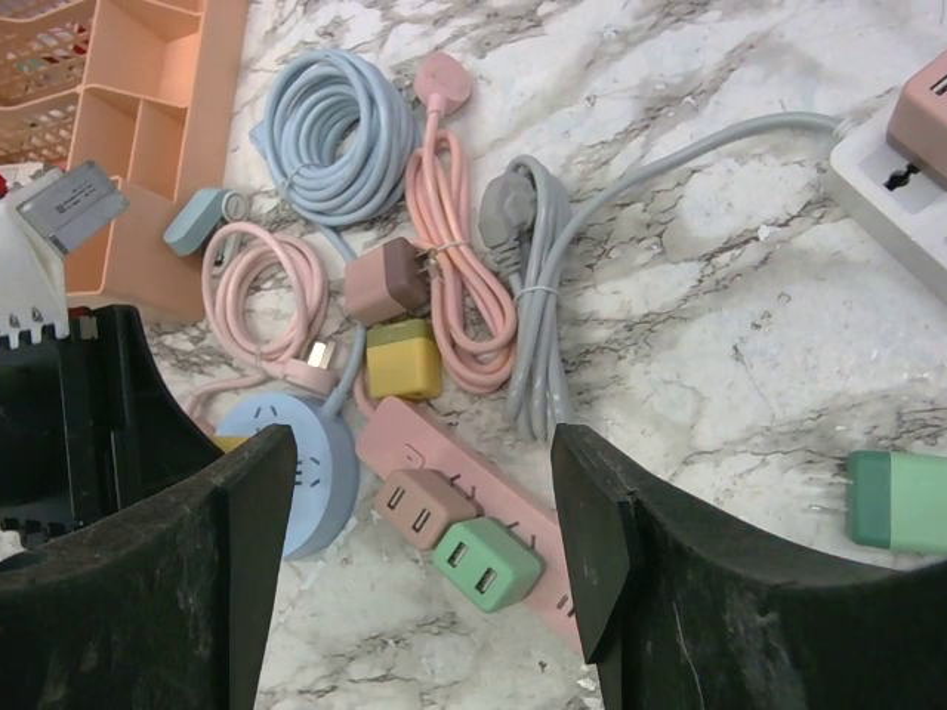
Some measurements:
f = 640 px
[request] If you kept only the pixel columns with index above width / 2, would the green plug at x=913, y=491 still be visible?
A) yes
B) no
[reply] A
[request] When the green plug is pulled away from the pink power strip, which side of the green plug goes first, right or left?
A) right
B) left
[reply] A
